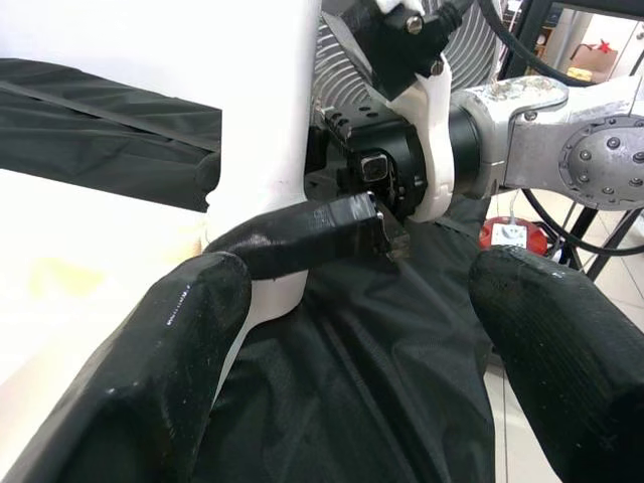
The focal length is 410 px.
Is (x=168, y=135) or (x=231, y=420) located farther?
(x=168, y=135)

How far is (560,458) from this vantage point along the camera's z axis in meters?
0.07

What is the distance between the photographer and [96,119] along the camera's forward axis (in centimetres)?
39.2

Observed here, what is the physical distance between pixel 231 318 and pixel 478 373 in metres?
0.14

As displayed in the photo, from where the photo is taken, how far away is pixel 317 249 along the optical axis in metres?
0.15

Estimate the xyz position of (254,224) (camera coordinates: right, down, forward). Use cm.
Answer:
(-2.6, -0.6, 14.4)

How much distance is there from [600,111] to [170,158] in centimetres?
30.1

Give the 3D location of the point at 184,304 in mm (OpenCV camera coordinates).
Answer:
(-24, 11, 70)

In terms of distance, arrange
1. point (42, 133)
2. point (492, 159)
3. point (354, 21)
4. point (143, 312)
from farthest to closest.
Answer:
point (42, 133) → point (492, 159) → point (354, 21) → point (143, 312)

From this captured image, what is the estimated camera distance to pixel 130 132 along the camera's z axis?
377 mm

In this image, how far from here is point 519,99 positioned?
8.05 inches

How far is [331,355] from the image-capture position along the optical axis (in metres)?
0.19

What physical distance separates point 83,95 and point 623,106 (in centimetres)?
49.0

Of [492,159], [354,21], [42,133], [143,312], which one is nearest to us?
[143,312]

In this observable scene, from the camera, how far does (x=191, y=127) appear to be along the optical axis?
1.356 ft

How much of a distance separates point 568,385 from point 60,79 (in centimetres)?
58.6

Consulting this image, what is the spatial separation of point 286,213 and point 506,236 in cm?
87.2

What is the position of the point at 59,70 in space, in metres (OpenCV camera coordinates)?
(-0.337, -0.215, 0.513)

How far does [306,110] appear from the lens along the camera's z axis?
0.560 feet

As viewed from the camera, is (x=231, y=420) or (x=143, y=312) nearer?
(x=143, y=312)

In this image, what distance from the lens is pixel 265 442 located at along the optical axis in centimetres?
15.0

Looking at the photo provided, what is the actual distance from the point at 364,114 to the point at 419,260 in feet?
0.34

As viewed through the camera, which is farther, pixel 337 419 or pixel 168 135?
pixel 168 135
